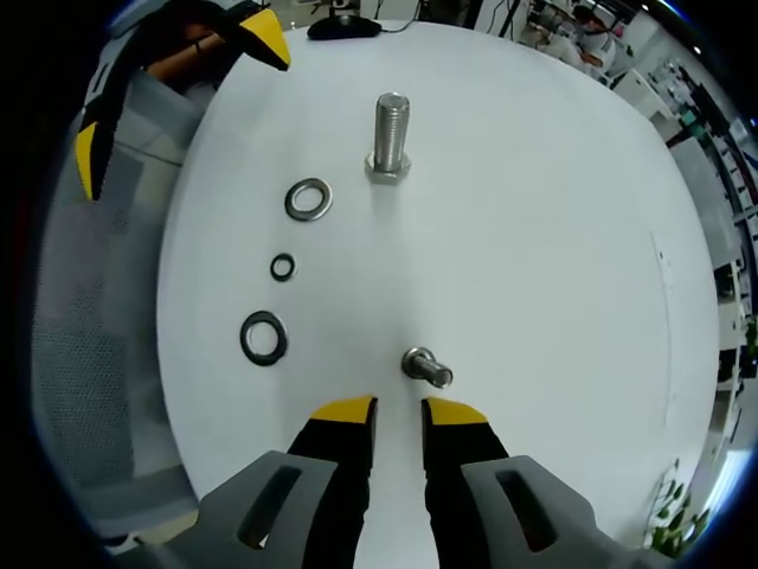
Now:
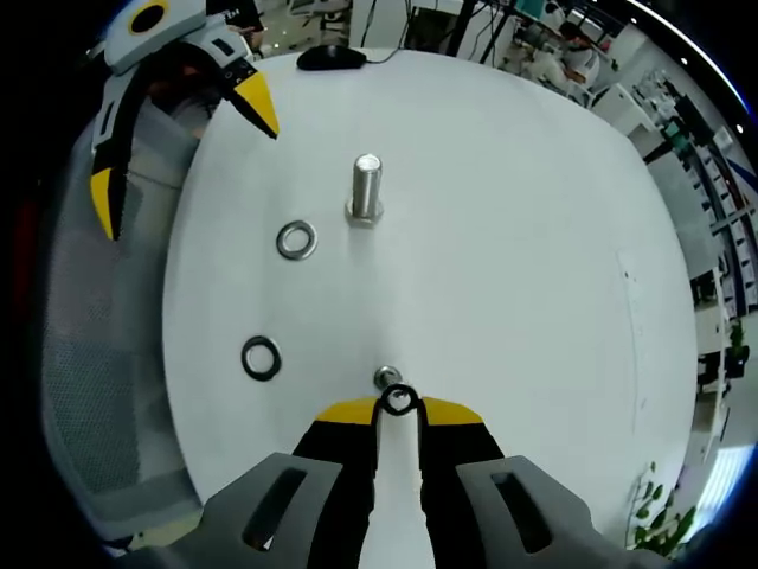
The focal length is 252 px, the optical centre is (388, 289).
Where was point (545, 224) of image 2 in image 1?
[581, 195]
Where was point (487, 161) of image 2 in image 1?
[518, 126]
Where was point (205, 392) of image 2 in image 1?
[200, 379]
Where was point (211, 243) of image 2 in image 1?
[211, 209]
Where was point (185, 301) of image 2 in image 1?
[181, 275]
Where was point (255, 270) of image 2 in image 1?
[259, 235]
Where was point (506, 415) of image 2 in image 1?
[546, 406]
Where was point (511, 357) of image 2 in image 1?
[553, 339]
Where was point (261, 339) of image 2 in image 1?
[264, 316]
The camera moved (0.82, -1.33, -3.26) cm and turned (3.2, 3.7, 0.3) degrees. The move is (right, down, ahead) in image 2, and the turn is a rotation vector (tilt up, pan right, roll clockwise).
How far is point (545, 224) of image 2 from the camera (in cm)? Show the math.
Same point in image 1: (581, 195)
Lens distortion: too large to triangulate
Estimated depth ≈ 24.3 cm
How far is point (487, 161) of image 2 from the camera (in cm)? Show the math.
Same point in image 1: (518, 126)
Lens distortion: too large to triangulate
Estimated depth ≈ 25.2 cm
